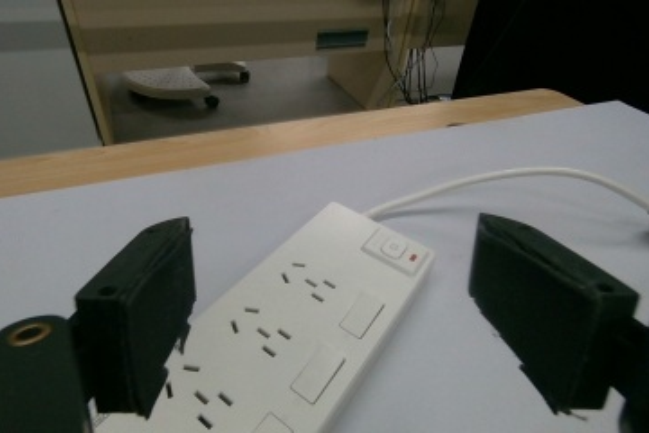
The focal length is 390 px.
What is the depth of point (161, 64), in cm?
129.7
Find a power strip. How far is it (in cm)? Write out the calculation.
Pixel: (285, 341)
Edge pixels: (222, 298), (335, 411)
Size in pixels = √((335 - 222)² + (411 - 298)²) = 160 px
Real size ≈ 8.5 cm
Distance from the camera = focal length · real size / size in pixels = 390 · 8.5 / 160 = 20.7 cm
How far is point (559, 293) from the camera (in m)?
0.071
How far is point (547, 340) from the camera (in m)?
0.074
